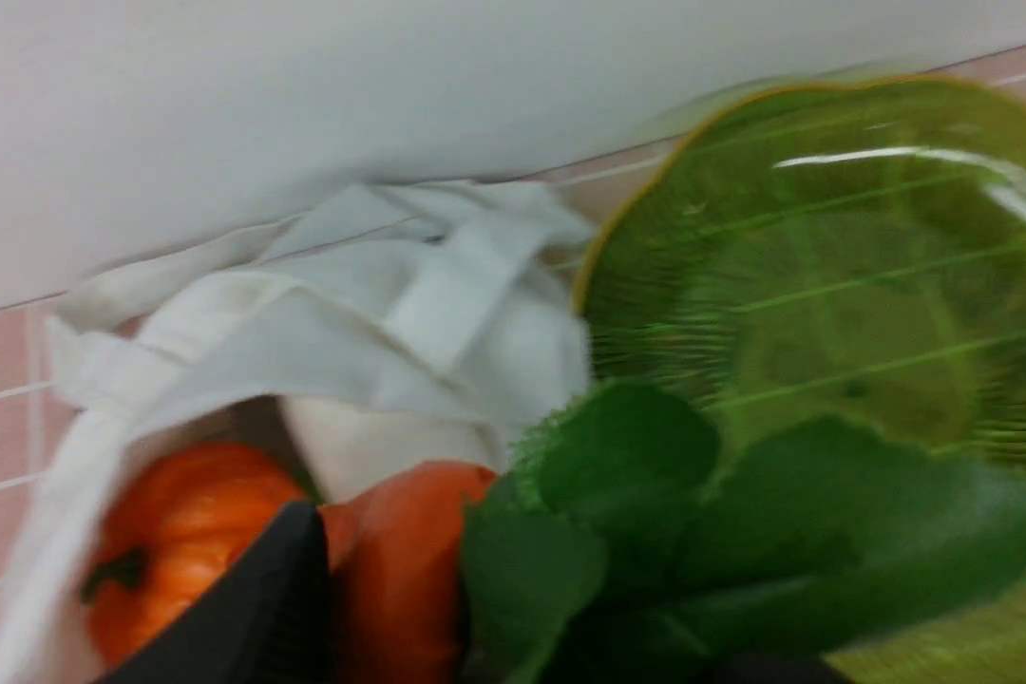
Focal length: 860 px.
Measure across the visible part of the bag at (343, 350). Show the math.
Real span ≈ 23.4 cm
Edge pixels: (30, 510), (588, 225)
Apparent span = √((588 − 30)² + (510 − 225)²) = 627 px
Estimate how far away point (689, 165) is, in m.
0.357
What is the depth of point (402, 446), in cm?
25.1
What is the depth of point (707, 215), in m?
0.366
